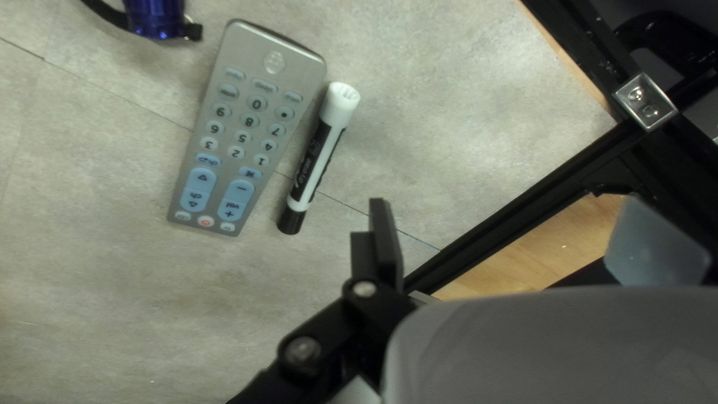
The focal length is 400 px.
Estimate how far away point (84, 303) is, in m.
0.361
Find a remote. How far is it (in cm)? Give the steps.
Pixel: (267, 72)
Endpoints: (197, 118), (285, 146)
Size in the image = √((285 − 197)² + (146 − 118)²) = 92 px
Actual size ≈ 4.7 cm
Distance from the camera = focal length × actual size / size in the image = 400 × 4.7 / 92 = 20.4 cm
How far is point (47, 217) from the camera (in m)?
0.282
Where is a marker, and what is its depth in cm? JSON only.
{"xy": [342, 97], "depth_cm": 21.6}
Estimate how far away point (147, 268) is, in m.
0.335
